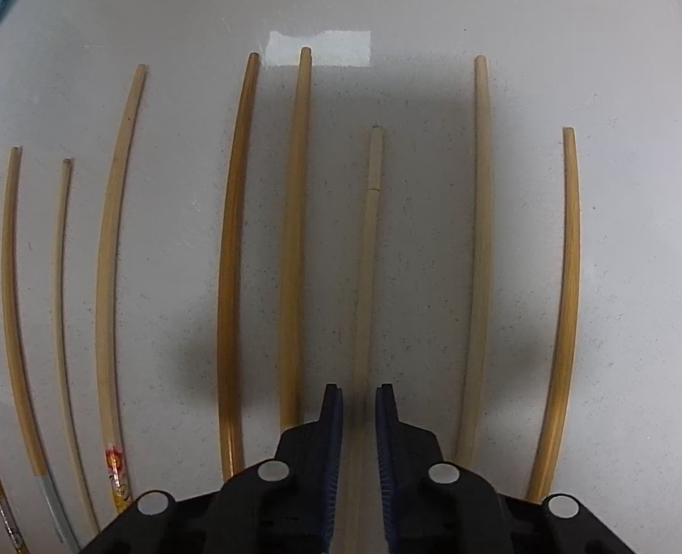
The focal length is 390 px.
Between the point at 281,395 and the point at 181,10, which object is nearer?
the point at 281,395

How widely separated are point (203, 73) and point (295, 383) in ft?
0.436

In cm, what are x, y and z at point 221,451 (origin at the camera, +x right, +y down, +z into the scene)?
(-4.4, 6.2, 12.5)

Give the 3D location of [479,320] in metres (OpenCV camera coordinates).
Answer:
(0.049, 0.015, 0.129)

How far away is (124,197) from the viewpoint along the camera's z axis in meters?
0.138

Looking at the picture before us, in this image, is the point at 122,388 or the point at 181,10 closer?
the point at 122,388

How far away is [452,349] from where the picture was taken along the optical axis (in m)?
0.129

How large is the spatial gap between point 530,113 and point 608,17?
0.115 metres

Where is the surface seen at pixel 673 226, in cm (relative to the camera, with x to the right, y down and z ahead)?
(15.7, -2.8, 13.3)

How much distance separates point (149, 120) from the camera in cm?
14.2

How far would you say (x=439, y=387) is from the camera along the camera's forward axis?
127 millimetres

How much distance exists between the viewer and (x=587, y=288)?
130mm

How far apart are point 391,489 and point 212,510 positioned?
1.49 inches

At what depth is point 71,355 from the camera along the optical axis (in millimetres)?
131

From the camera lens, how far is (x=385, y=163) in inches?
5.40

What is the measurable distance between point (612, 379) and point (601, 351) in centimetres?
1.4

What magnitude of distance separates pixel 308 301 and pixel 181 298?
4.7 centimetres

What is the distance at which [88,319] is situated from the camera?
132 millimetres

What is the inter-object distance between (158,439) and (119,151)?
4.67 inches

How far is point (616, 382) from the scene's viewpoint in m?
0.126
